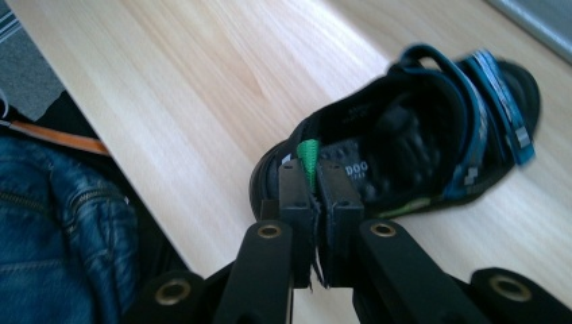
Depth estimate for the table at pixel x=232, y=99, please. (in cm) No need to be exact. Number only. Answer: 23
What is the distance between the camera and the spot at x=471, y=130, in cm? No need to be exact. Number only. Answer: 13
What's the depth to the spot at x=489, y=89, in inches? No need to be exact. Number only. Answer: 6
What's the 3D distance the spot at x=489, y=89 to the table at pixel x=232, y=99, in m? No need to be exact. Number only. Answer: 0.17
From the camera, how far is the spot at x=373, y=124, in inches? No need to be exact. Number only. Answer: 6
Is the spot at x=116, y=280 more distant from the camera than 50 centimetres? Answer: No
